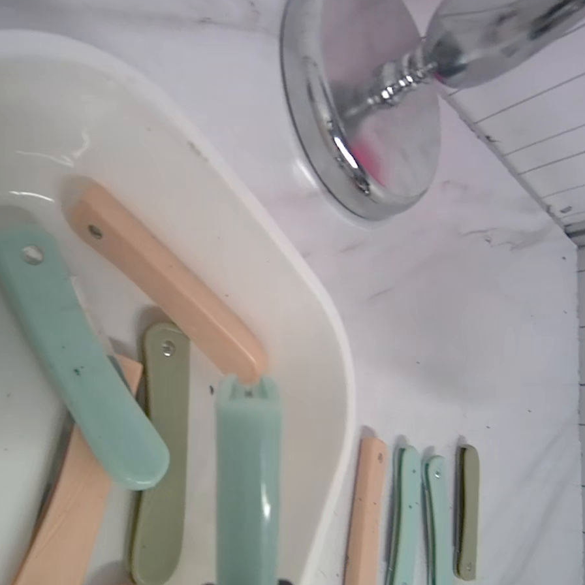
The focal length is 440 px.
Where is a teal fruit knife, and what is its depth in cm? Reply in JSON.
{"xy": [249, 489], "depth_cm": 7.2}
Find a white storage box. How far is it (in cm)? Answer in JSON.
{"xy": [326, 367], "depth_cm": 17.4}
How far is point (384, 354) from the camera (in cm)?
30.8
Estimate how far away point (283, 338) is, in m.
0.18
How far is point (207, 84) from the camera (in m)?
0.22
